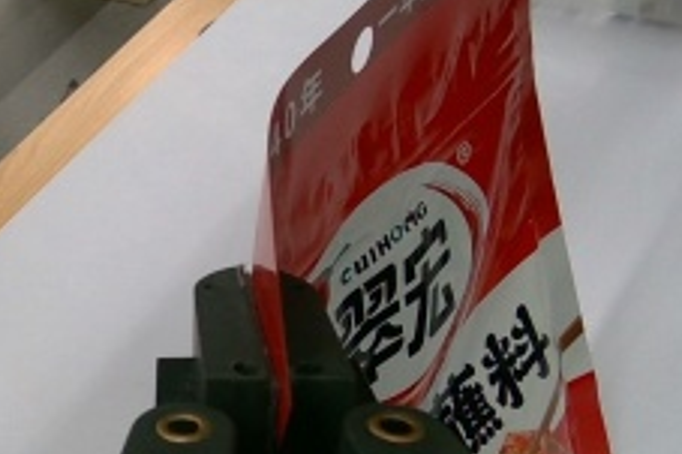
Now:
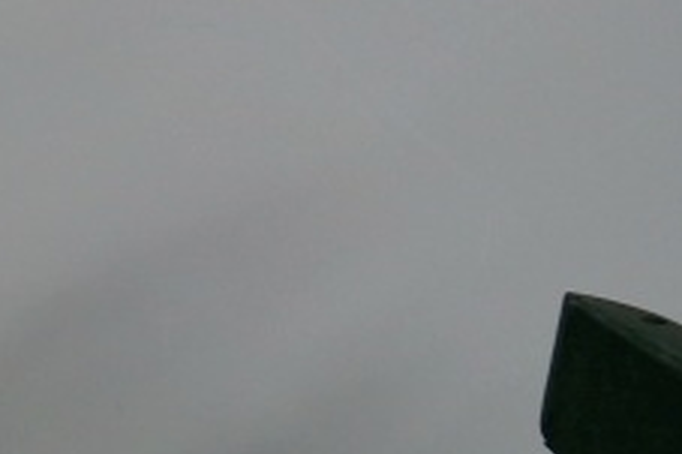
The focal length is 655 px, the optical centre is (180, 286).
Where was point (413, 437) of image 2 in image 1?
out of view
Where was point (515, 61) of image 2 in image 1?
hidden
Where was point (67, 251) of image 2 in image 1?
out of view
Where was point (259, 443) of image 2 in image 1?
out of view
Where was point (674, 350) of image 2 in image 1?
on the gripper
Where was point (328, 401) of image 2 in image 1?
out of view
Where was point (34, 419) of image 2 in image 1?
out of view
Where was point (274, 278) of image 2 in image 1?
out of view
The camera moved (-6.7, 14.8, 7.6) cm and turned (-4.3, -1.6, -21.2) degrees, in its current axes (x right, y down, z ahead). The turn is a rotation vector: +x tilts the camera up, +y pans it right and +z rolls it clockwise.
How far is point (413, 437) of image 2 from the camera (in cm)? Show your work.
Same point in image 1: out of view, so can't triangulate
Depth ~ 14.6 cm
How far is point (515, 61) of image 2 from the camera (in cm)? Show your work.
Same point in image 1: hidden, so can't triangulate
Depth ~ 22.0 cm
